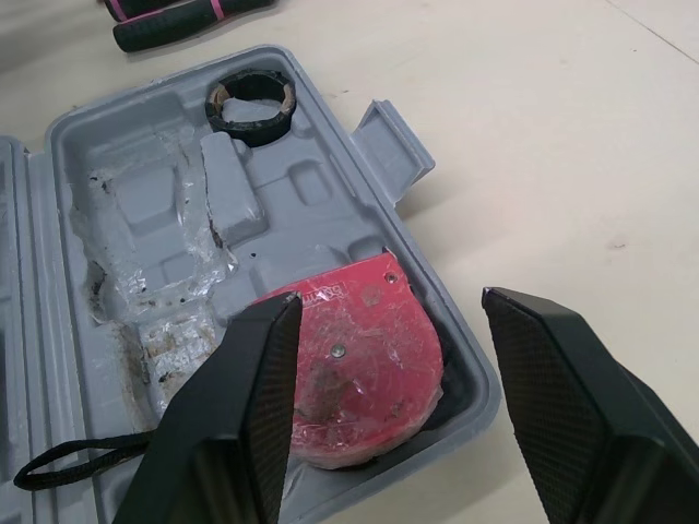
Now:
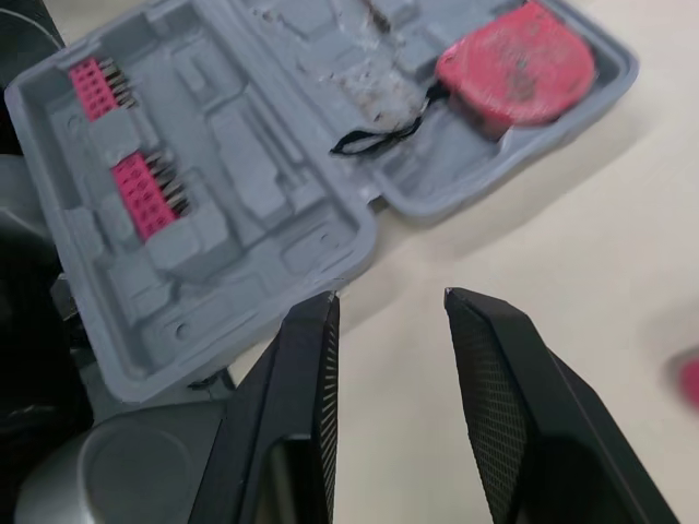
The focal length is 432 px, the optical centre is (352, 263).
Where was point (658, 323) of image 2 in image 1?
out of view
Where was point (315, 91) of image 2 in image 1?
[100, 318]
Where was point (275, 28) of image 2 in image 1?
[109, 204]
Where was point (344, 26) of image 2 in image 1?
[184, 220]
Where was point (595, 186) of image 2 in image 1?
out of view
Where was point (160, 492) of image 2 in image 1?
out of view
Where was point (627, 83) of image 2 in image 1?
[483, 417]
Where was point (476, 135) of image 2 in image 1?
hidden
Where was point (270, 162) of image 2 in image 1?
out of view
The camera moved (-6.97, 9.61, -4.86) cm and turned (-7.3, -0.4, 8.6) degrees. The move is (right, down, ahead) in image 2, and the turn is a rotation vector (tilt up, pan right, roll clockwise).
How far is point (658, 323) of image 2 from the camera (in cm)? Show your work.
Match in image 1: out of view, so can't triangulate
Estimated depth ≈ 15.9 cm
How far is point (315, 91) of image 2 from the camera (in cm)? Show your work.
Match in image 1: (100, 318)
Lens distortion: small
With the camera's turn undone = (100, 318) rotated by (7.3, 0.4, -8.6) degrees = (114, 299)
Shift in y = 299 − 91 = 208 px
Pixels from centre = 299 − 263 = 36 px
Depth = (focal length × move down − pixels from centre × move ahead) ÷ shift = (432 × 9.61 − 36 × (-4.86)) ÷ 208 = (4151.52 − (-174.96)) ÷ 208 = 4326.48 ÷ 208 = 20.8 cm
